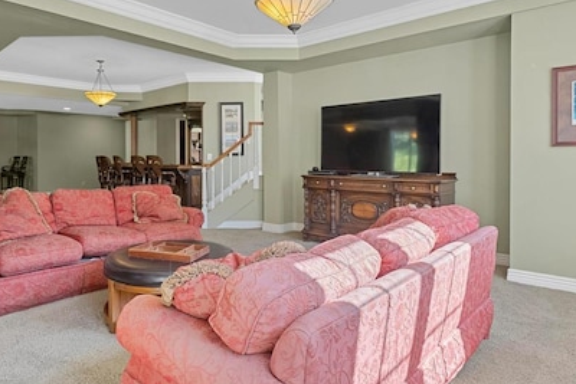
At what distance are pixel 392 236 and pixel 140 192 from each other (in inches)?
120

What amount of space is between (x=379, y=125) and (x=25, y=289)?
4.27 meters

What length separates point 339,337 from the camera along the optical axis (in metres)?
1.22

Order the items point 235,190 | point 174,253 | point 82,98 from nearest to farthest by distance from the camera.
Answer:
point 174,253 < point 235,190 < point 82,98

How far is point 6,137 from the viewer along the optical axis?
35.7 ft

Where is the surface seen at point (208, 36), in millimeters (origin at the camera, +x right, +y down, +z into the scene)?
(-1041, -2005, 4940)

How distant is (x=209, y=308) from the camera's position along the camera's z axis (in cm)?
142

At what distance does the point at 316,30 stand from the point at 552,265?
3.58m

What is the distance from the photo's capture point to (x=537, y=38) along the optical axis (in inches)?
160

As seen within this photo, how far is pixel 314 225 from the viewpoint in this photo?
5.57 metres

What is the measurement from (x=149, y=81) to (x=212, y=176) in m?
2.94

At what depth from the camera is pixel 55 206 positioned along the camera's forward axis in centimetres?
365

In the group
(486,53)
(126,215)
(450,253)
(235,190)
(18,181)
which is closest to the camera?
(450,253)

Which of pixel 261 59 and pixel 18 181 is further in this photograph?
pixel 18 181

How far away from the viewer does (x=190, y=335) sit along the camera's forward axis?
136 cm

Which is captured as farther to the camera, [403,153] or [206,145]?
[206,145]

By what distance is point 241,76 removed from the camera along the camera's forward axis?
7437 mm

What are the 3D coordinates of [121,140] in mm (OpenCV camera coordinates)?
(-5518, -1713, 12488)

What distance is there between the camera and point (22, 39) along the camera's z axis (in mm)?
4783

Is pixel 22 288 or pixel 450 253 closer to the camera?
pixel 450 253

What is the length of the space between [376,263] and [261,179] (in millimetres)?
5073

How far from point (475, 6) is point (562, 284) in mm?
2750

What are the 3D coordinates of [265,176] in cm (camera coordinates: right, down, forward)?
(-40, -27, 642)
